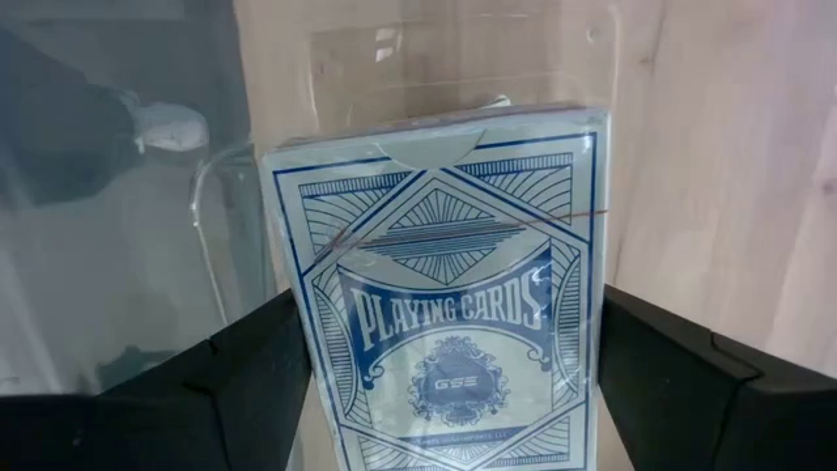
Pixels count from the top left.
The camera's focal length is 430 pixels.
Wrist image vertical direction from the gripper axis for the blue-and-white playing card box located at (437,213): Up
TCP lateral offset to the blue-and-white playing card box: 0.6 cm to the left
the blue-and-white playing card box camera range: 8.2 cm
